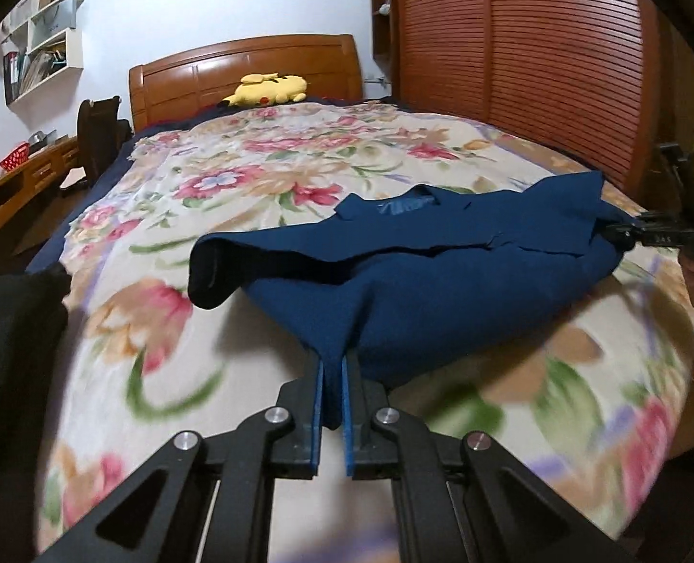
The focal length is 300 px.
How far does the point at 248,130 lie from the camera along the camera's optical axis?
113.5 cm

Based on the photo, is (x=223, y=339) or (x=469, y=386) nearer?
(x=469, y=386)

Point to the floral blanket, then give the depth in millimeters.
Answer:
[251,164], 672 millimeters

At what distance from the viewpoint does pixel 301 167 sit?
62.7 cm

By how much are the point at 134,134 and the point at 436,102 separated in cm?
172.4

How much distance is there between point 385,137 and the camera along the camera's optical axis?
85.2 cm

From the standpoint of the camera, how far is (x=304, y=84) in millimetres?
1384

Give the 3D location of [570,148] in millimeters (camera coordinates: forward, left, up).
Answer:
(721, -776, 454)

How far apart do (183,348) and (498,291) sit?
260 mm

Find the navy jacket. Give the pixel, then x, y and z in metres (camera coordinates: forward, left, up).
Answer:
(434, 293), at (0.163, -0.050, -0.007)

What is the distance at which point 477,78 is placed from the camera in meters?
0.970

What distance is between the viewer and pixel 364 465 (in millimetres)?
62

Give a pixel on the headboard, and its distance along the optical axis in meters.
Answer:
(246, 63), 1.349 meters

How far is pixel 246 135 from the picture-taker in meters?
1.024

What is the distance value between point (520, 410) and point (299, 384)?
18.0cm

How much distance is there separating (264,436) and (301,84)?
1.754 metres

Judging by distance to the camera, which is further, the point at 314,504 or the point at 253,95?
the point at 253,95

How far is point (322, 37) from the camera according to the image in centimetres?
144.2

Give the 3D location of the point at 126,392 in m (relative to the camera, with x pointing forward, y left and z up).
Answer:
(0.192, 0.192, -0.098)

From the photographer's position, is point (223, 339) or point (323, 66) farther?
point (323, 66)
